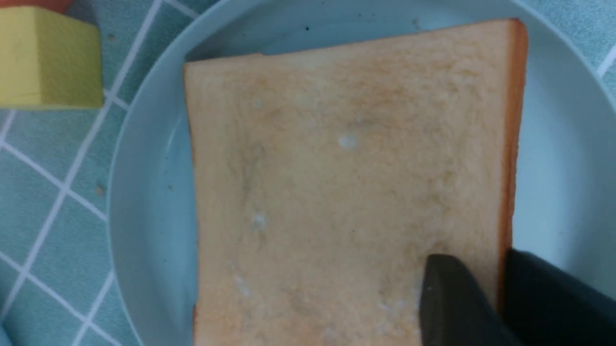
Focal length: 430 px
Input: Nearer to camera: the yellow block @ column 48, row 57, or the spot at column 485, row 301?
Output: the spot at column 485, row 301
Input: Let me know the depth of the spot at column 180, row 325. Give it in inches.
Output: about 7.2 in
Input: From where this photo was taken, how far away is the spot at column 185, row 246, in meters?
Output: about 0.186 m
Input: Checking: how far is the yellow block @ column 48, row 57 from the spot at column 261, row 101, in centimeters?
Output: about 8.9 cm
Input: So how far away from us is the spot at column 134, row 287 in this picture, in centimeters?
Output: about 17.8 cm
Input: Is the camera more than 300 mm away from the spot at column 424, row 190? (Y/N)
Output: N
